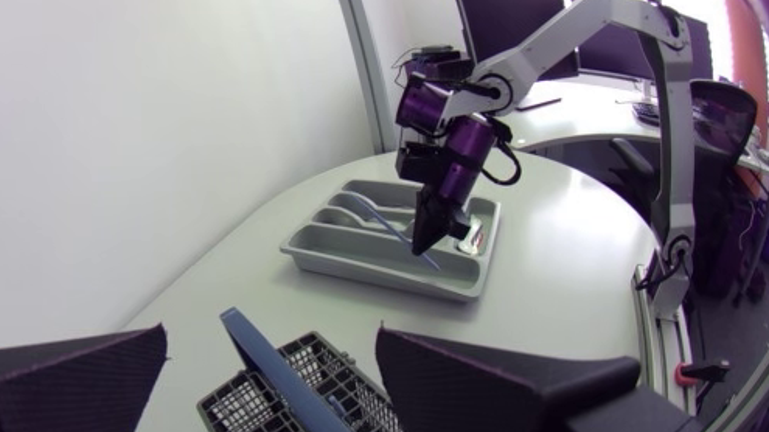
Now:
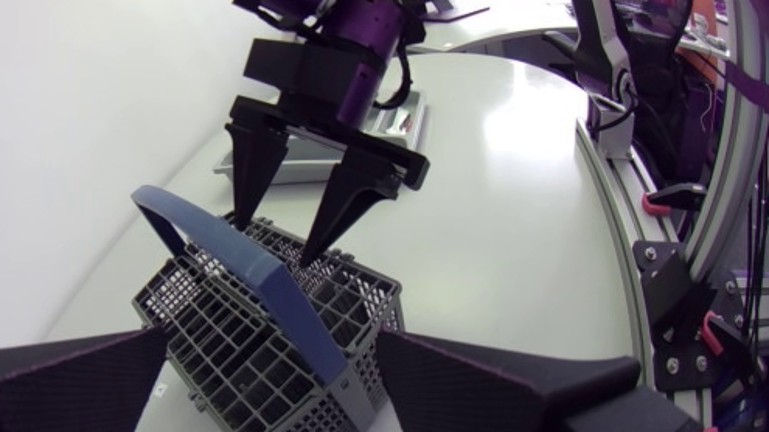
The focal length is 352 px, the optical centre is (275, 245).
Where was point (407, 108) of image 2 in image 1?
[480, 217]
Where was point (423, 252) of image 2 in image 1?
hidden
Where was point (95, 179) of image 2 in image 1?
[152, 224]
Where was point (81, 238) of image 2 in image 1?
[128, 282]
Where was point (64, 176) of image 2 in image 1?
[121, 216]
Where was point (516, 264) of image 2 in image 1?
hidden
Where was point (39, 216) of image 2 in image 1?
[89, 254]
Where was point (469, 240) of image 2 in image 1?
hidden
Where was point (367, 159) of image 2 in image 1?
hidden
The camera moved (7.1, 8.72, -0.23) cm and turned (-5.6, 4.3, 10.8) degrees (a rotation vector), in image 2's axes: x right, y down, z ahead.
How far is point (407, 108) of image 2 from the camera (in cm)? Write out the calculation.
In image 1: (480, 217)
Lens distortion: too large to triangulate
Estimated depth ≈ 63.8 cm
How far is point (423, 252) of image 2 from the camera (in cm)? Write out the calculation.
In image 1: hidden, so can't triangulate
Estimated depth ≈ 38.5 cm
